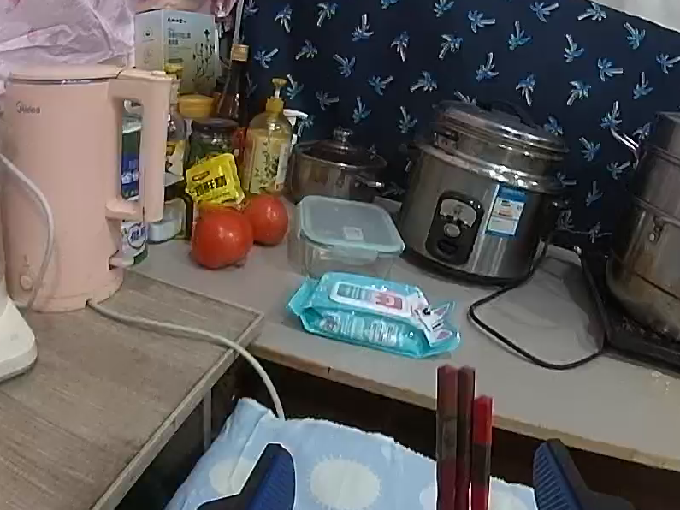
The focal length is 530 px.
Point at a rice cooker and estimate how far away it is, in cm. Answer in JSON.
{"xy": [478, 214], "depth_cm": 76.2}
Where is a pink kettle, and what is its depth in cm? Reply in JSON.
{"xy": [60, 114], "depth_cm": 37.4}
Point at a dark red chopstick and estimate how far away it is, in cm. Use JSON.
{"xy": [483, 407], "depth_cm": 21.2}
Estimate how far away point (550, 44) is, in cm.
88.7
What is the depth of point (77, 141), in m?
0.398
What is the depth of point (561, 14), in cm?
85.4
